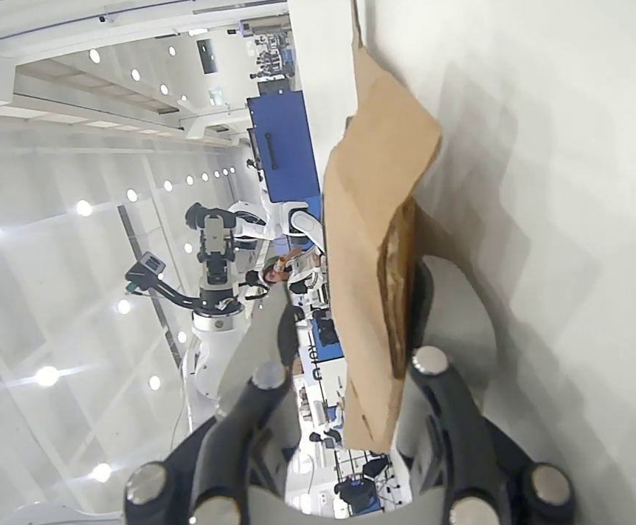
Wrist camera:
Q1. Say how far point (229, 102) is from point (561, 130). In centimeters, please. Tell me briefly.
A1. distance from point (229, 102) to point (561, 130) is roughly 705.7 cm

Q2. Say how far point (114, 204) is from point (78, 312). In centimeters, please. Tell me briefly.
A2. distance from point (114, 204) to point (78, 312) is roughly 176.2 cm

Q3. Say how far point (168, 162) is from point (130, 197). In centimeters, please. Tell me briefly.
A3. distance from point (168, 162) to point (130, 197) is roughly 107.2 cm

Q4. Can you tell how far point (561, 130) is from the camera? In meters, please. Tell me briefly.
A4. The depth of point (561, 130) is 0.057 m.

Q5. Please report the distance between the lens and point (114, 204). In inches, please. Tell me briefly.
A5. The depth of point (114, 204) is 217.9 in.

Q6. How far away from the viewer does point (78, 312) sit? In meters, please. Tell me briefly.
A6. The distance from the camera to point (78, 312) is 4.646 m.

